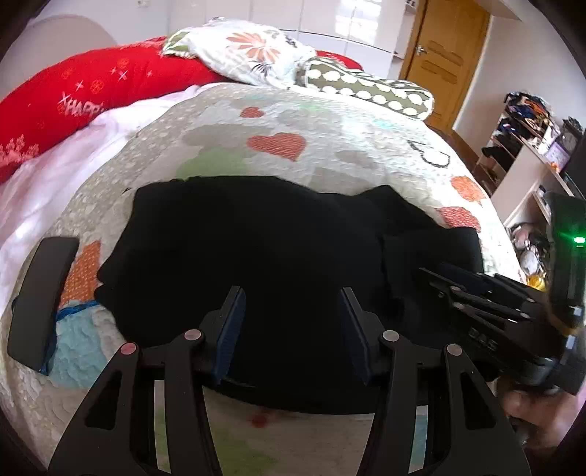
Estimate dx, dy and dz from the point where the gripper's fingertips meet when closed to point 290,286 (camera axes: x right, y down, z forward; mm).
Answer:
(0, -1, 33)

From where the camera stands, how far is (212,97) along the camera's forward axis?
422 mm

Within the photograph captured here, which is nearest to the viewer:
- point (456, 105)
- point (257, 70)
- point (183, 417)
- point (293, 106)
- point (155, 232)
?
point (183, 417)

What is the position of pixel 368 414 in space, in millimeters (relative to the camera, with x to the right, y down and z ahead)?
(56, 124, 118)

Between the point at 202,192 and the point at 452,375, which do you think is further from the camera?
the point at 202,192

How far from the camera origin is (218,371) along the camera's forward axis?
64 mm

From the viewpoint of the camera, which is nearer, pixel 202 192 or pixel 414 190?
pixel 202 192

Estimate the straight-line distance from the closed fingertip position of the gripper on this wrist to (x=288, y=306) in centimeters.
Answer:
2.8

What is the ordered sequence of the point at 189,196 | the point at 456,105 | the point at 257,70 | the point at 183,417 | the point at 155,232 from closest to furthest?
the point at 183,417 → the point at 155,232 → the point at 189,196 → the point at 257,70 → the point at 456,105

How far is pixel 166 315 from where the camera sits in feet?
0.42

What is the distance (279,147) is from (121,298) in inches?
11.02

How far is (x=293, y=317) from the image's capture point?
0.498 feet

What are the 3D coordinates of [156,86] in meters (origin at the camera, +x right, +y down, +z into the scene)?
(-0.371, -0.424, 0.436)

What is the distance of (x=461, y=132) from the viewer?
203.2 centimetres

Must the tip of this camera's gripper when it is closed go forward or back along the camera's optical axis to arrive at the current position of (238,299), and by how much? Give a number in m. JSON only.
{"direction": "back", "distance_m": 0.027}

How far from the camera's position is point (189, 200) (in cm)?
18.2

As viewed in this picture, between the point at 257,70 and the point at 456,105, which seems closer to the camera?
the point at 257,70

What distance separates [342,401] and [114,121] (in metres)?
0.67

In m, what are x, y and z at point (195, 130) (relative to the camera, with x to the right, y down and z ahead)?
(-0.163, -0.188, 0.332)

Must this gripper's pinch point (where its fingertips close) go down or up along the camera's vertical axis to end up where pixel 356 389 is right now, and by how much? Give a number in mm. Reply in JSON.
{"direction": "down", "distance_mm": 65}

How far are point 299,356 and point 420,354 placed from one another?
8.9cm

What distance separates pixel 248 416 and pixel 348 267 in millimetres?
137

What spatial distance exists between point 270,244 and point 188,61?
0.64 metres

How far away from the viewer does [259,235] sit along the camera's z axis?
17.8cm

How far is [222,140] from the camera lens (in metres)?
0.32

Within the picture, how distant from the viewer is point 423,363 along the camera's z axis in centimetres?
6.2

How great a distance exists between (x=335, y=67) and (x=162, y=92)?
0.49m
